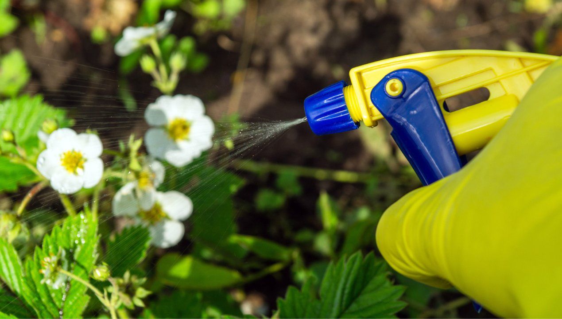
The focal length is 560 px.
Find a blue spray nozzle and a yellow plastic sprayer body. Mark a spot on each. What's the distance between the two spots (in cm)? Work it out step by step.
Blue spray nozzle: pixel (328, 110), depth ≈ 24.0 cm
Yellow plastic sprayer body: pixel (455, 83), depth ≈ 23.3 cm
Gap in the image plane ≈ 5.3 cm
Depth gap = 24.0 - 23.3 = 0.7 cm
Straight-line distance = √(gap in the image plane² + depth gap²) = √(5.3² + 0.7²) = 5.3 cm
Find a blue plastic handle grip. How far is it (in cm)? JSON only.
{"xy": [418, 125], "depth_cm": 22.9}
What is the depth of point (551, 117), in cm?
18.7
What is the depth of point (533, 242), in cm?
17.8
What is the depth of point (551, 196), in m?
0.18
